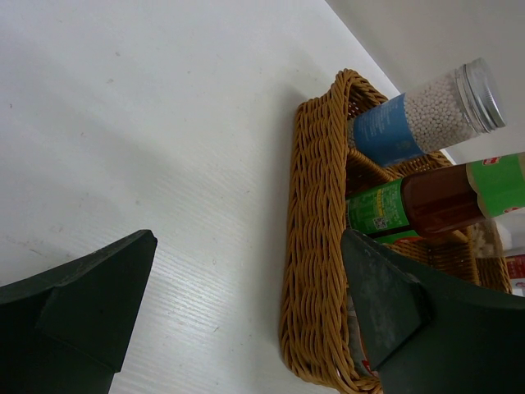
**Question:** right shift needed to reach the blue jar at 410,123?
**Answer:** yep

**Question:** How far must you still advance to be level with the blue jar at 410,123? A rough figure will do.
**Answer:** 14 centimetres

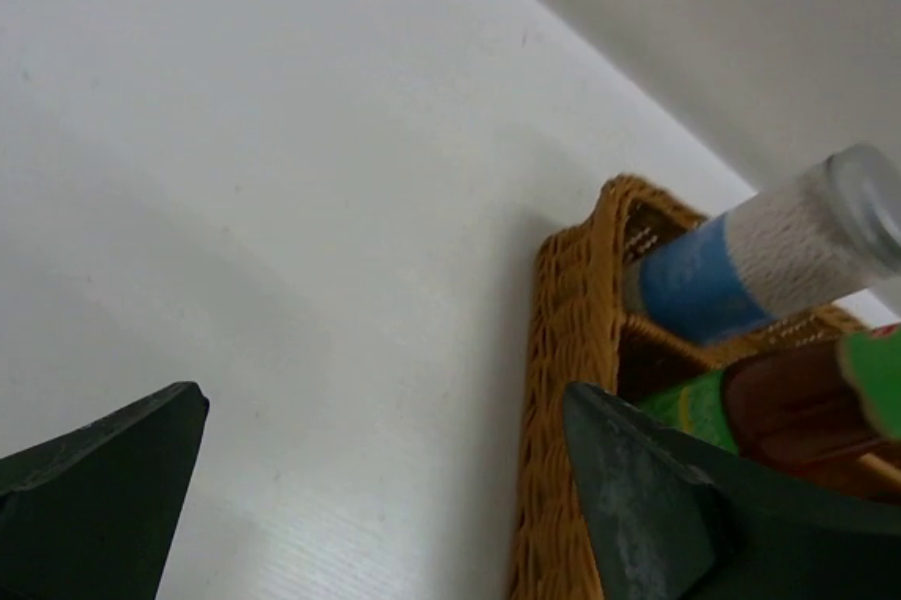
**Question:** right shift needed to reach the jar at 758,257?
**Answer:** yep

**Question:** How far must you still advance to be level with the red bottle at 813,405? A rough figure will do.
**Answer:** 4 centimetres

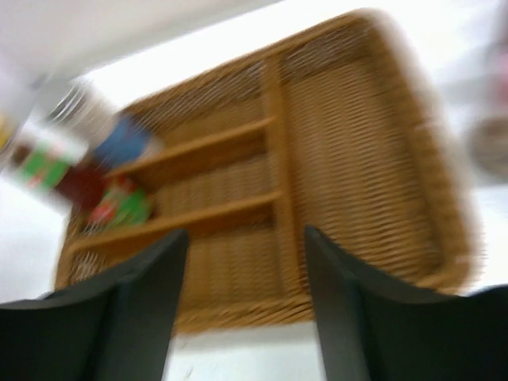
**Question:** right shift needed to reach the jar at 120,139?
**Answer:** nope

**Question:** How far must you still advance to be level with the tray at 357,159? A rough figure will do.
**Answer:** 15 centimetres

